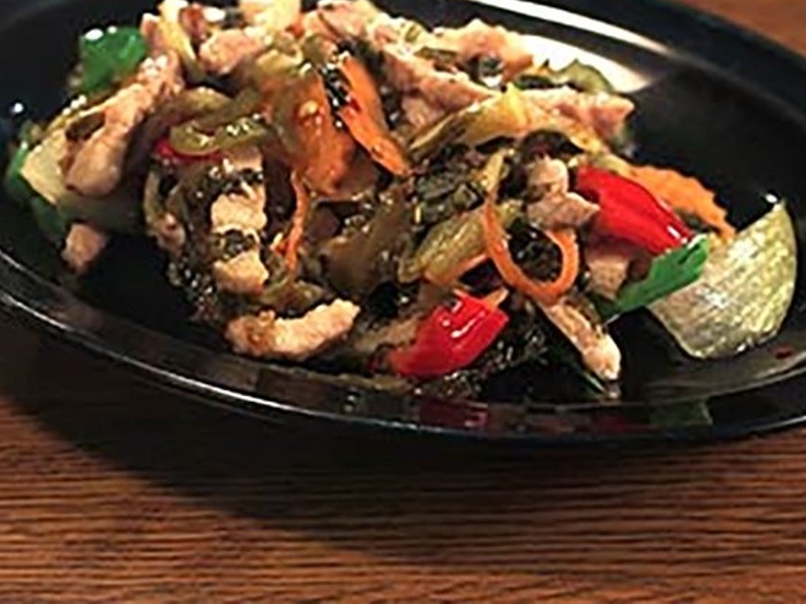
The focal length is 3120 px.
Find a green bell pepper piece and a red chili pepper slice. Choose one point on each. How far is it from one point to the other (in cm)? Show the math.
Green bell pepper piece: pixel (660, 276), depth ~ 70.8 cm
Red chili pepper slice: pixel (448, 338), depth ~ 69.2 cm
Difference in the image plane ~ 5.1 cm
Depth difference = 70.8 - 69.2 = 1.6 cm
Straight-line distance = sqrt(difference in the image plane**2 + depth difference**2) = sqrt(5.1**2 + 1.6**2) = 5.3 cm
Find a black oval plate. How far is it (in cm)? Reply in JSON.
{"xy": [630, 32], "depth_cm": 80.5}
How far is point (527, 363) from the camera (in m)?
0.707
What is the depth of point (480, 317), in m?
0.696
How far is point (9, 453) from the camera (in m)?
0.723
